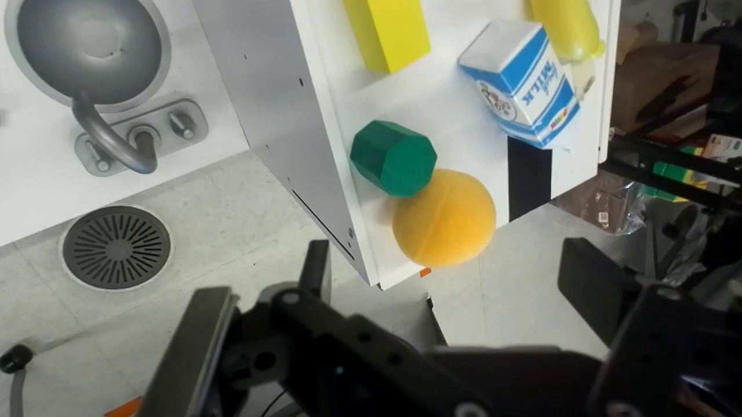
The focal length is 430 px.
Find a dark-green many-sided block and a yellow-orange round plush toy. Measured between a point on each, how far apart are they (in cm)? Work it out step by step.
Dark-green many-sided block: pixel (392, 152), depth ≈ 23.7 cm
Yellow-orange round plush toy: pixel (444, 218), depth ≈ 26.5 cm
Difference in the image plane ≈ 5.0 cm
Depth difference = 26.5 - 23.7 = 2.8 cm
Distance = √(difference in the image plane² + depth difference²) = √(5.0² + 2.8²) = 5.7 cm
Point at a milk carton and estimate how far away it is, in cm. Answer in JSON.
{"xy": [508, 59], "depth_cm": 24.9}
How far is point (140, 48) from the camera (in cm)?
52.5
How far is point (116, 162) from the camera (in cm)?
52.5
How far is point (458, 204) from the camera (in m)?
0.265
